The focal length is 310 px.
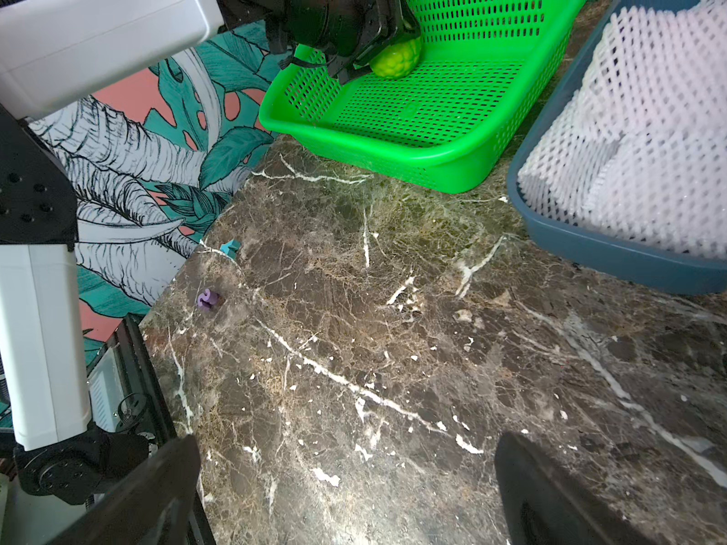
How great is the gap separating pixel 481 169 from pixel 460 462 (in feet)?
0.808

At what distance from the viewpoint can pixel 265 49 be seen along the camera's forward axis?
58.0 centimetres

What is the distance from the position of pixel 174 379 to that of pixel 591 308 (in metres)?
0.517

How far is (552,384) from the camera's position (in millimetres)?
243

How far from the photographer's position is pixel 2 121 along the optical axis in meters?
0.181

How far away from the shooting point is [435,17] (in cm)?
42.6

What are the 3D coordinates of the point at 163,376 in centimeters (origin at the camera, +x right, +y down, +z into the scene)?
(-31.4, 15.2, 45.3)

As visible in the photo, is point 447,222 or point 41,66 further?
point 447,222

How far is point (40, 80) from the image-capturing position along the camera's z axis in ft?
0.645

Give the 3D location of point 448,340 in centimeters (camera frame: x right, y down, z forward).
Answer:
(7.8, 6.0, 29.0)

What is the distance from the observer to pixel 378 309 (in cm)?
33.6

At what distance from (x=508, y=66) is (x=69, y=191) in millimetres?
468

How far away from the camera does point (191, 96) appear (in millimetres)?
525

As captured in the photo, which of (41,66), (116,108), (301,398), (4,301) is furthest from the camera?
(116,108)

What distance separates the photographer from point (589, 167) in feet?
0.802

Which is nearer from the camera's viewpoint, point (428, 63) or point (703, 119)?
point (703, 119)

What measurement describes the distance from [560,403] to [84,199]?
26.85 inches
